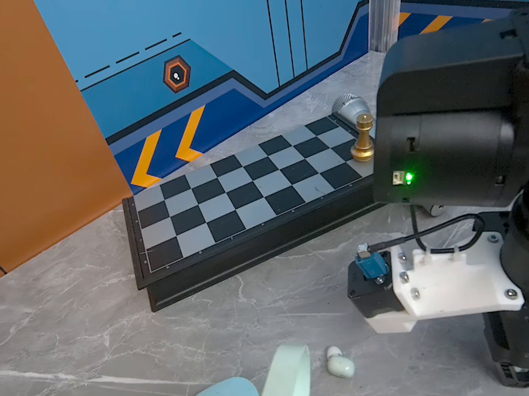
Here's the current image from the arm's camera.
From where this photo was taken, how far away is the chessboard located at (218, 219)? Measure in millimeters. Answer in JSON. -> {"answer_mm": 394}
